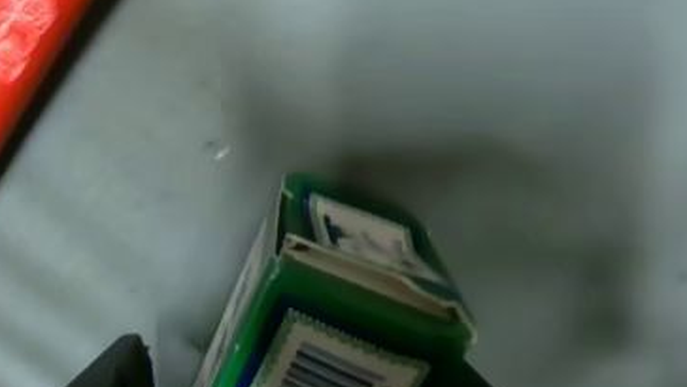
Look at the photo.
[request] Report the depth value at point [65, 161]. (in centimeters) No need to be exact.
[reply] 10 cm
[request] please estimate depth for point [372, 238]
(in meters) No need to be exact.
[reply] 0.09 m
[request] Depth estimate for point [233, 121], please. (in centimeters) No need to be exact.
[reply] 10 cm
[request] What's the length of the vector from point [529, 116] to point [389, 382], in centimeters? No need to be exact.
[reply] 5 cm
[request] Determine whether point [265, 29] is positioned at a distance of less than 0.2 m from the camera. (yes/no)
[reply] Yes
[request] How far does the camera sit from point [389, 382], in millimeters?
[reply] 73 mm
